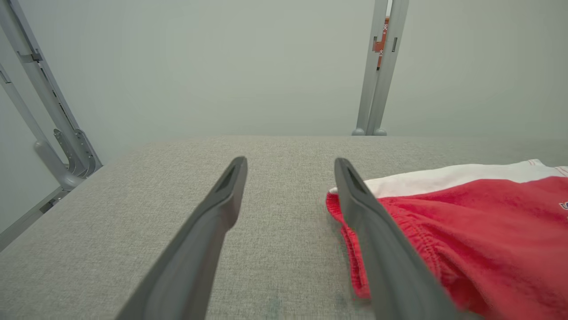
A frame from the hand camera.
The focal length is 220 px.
Q1. point (407, 89) or point (393, 19) nearer to camera
A1. When point (407, 89) and point (393, 19) are compared by distance to the camera, the closer is point (393, 19).

Q2. How far are point (280, 132) and point (96, 271) from each other? Round it.
A2. distance from point (280, 132) to point (96, 271) is roughly 58 cm

Q3. Estimate the distance between the camera and point (280, 132). Round it.
A3. The range from the camera to point (280, 132) is 71 cm.

Q4. Compare the depth of point (140, 138) and point (96, 271); which is closer to the camera?
A4. Looking at point (140, 138) and point (96, 271), the camera sits closer to point (96, 271).

Q5. How far back from the lens is point (415, 212)? Round it.
A5. The depth at point (415, 212) is 19 cm.

Q6. camera to point (356, 279) distance pls
Round it.
A6. The image puts point (356, 279) at a depth of 16 cm.

Q7. Between point (140, 138) and point (415, 212), what's the distance? Round it.
A7. The distance separating point (140, 138) and point (415, 212) is roughly 85 cm.

Q8. Determine the distance from point (356, 279) to point (393, 19). Round it.
A8. The distance from point (356, 279) to point (393, 19) is 60 cm.

